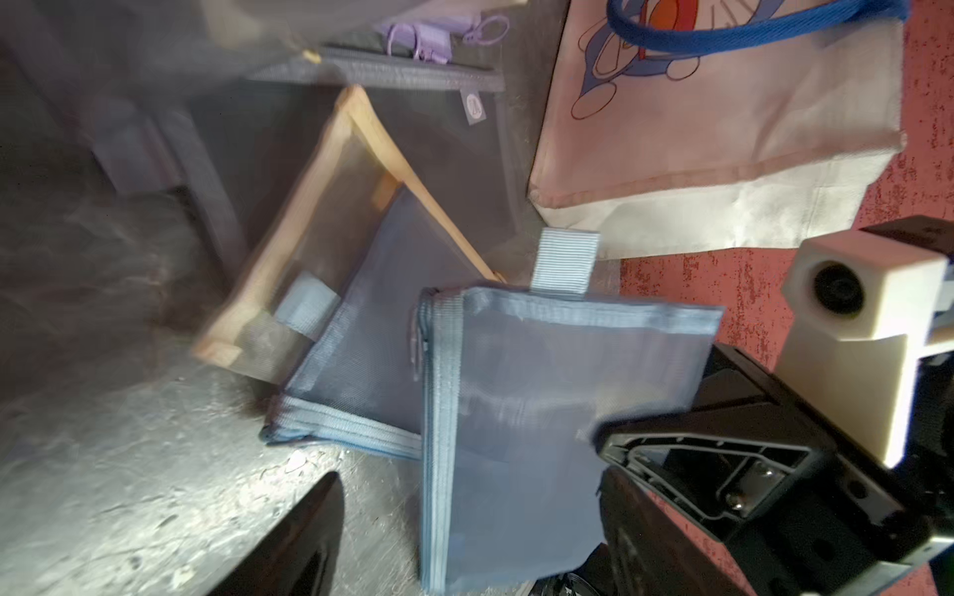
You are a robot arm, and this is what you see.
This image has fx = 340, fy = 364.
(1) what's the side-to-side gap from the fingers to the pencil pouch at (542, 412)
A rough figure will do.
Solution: Right by 3 cm.
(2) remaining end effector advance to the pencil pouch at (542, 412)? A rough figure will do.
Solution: 4 cm.
